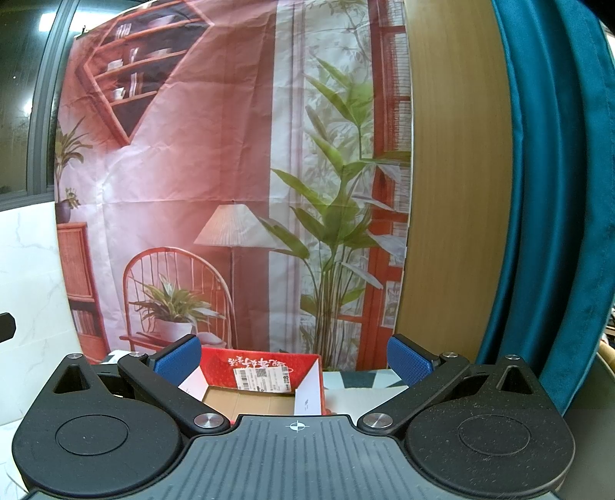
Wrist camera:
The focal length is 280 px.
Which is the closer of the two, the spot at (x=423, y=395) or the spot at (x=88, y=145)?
The spot at (x=423, y=395)
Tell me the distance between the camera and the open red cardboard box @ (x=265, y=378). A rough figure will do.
25 inches
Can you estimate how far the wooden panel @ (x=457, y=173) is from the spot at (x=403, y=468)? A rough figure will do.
31 inches
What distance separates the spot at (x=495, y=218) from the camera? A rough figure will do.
24 inches
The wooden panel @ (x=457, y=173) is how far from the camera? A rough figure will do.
25 inches
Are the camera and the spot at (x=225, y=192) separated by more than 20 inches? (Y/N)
Y
